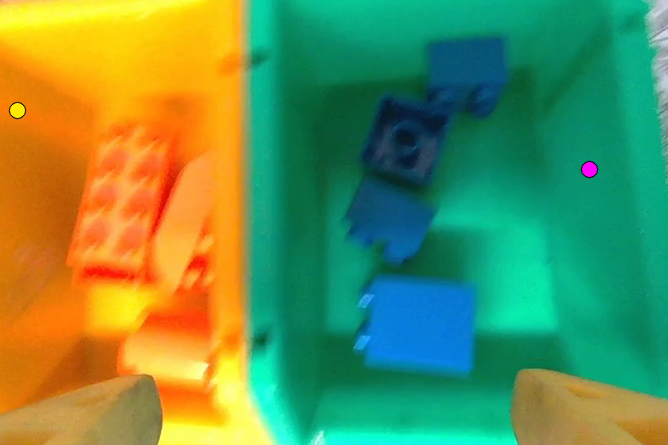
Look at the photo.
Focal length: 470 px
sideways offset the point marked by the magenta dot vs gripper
It's 3.4in right.
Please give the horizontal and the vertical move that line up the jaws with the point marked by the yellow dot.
5.2in left and 1.2in up, then it's aligned.
